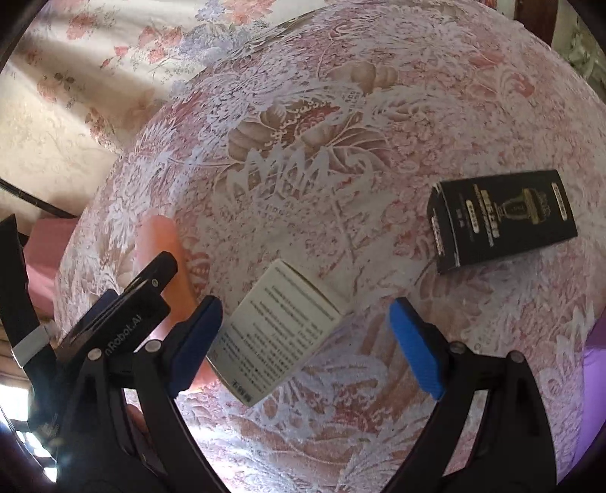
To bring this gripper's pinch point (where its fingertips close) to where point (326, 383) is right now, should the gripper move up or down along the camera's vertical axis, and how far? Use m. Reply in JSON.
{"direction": "down", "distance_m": 0.048}

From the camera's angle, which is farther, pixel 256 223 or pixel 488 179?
pixel 256 223

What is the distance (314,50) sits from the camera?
20.0cm

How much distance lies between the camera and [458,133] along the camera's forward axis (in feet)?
0.41

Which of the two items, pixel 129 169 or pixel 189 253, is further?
pixel 129 169

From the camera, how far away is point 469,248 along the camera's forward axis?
7.7 cm

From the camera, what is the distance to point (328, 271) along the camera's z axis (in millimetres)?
134

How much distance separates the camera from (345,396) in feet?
0.36

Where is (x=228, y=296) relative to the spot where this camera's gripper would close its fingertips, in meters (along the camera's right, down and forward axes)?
(-0.055, 0.005, 0.022)

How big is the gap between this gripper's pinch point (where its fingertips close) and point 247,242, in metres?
0.06

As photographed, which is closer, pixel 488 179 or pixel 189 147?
pixel 488 179

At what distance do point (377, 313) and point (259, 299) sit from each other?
64 mm

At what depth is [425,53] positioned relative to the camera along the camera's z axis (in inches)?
6.04

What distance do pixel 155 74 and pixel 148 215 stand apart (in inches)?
16.78

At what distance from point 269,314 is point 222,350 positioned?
0.03m

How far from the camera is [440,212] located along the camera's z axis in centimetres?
9.2

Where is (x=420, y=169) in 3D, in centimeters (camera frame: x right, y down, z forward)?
(7.2, -4.2, 13.0)

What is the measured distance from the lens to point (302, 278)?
3.78 inches

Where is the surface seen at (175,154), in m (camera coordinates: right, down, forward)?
(-0.151, -0.095, 0.226)

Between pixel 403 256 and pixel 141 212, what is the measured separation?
27.3 cm

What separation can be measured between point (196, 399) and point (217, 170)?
0.20m

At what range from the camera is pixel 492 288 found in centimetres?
9.8

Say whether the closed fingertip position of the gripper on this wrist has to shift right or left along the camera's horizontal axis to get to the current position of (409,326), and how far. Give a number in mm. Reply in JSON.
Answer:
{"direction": "right", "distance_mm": 42}

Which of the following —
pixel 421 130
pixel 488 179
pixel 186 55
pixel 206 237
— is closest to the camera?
pixel 488 179

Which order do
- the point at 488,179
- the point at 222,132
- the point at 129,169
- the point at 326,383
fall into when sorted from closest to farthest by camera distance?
the point at 488,179, the point at 326,383, the point at 222,132, the point at 129,169

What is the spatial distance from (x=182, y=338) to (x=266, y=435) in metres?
0.11

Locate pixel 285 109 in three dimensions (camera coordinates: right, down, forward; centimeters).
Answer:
(-1.9, -11.2, 18.3)
